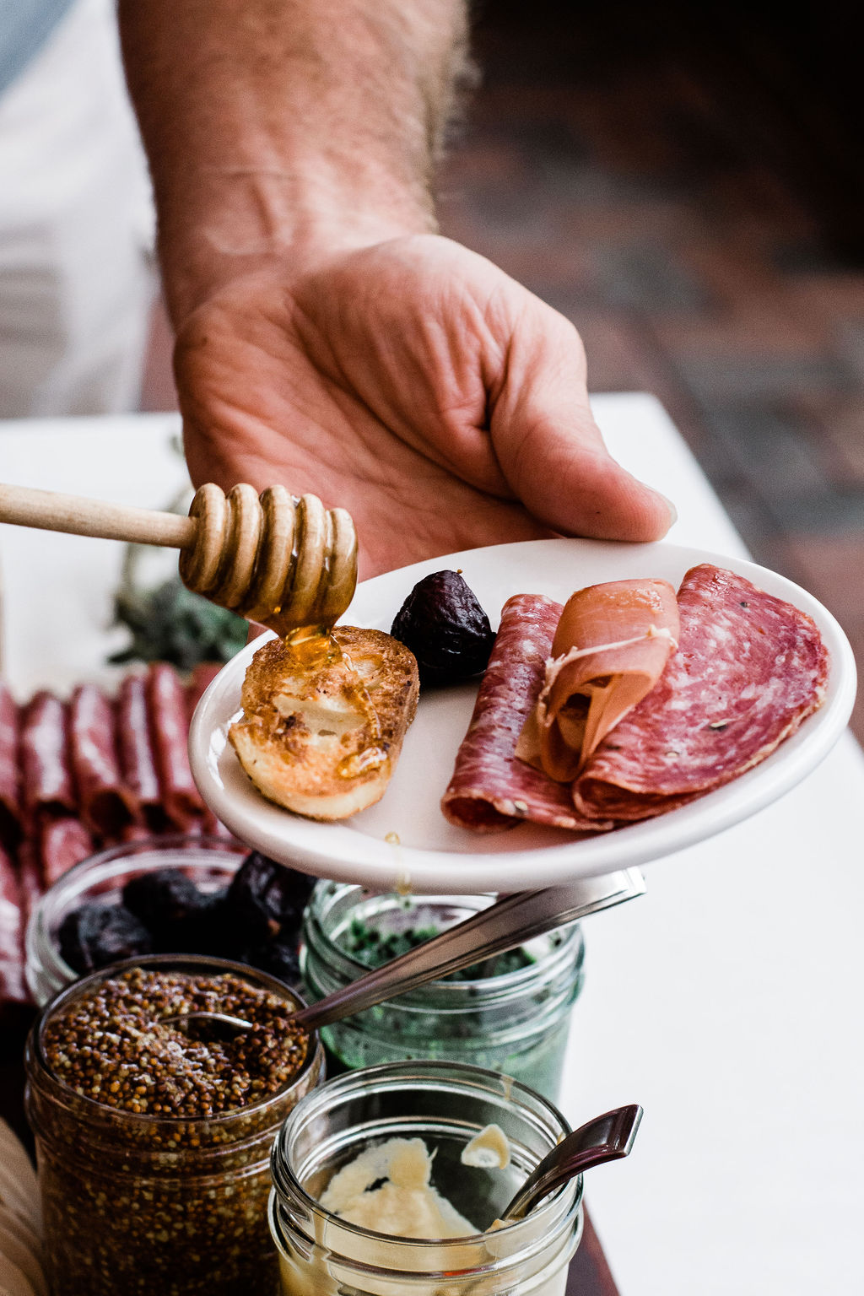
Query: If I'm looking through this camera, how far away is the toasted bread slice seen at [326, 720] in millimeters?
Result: 517
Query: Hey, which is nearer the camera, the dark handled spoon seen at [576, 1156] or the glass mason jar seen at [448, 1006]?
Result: dark handled spoon
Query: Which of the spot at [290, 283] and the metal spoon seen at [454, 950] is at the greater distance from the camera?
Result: spot at [290, 283]
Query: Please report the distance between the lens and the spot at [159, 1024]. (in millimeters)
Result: 510
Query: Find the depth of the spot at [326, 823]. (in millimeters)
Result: 489
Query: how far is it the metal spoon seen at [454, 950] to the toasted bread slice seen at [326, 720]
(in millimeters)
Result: 68
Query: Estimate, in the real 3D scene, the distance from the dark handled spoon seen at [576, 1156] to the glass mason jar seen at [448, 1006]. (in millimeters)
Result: 87
